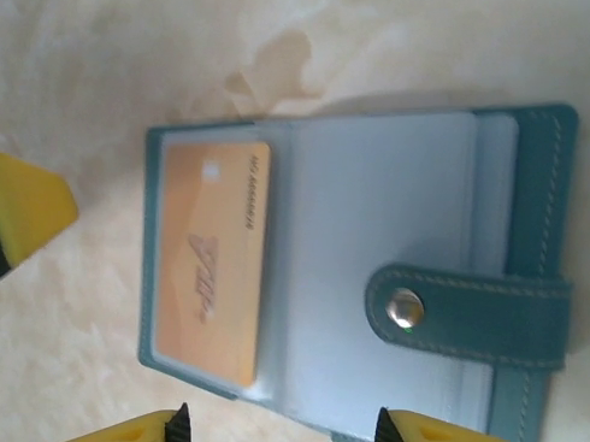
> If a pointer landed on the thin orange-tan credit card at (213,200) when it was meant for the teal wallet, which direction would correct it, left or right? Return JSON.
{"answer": "right"}
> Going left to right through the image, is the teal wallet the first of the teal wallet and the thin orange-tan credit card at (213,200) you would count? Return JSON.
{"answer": "no"}
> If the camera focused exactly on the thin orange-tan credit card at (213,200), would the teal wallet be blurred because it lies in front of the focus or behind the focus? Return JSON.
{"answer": "in front of the focus"}
